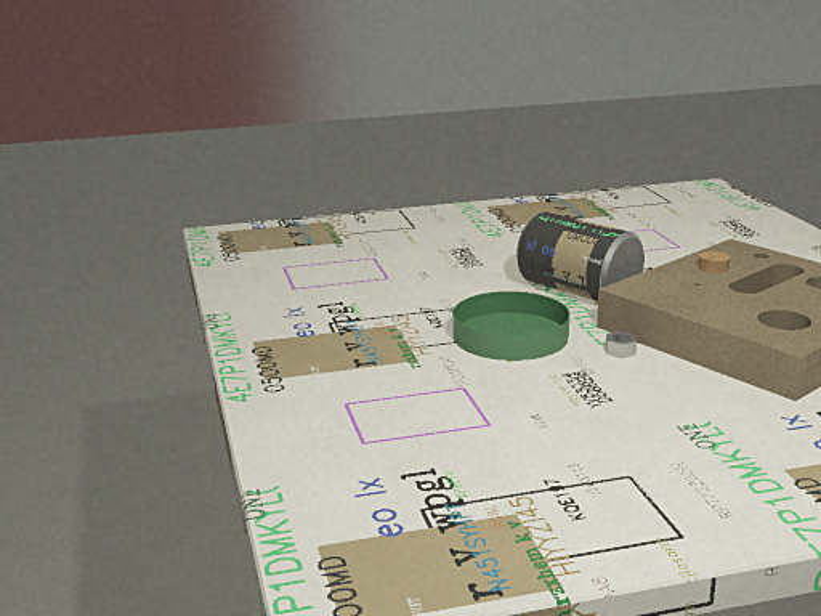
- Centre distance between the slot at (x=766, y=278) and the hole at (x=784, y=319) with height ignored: 10.1 cm
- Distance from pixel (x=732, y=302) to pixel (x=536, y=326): 17.8 cm
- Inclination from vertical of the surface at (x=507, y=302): 1 deg
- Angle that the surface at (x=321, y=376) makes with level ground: 0 deg
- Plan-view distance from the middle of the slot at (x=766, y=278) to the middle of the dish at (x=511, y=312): 24.7 cm
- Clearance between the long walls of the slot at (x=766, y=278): 3.2 cm
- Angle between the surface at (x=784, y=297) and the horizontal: 0 deg
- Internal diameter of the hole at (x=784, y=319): 4.5 cm
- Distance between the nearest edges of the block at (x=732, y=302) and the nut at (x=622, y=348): 1.2 cm
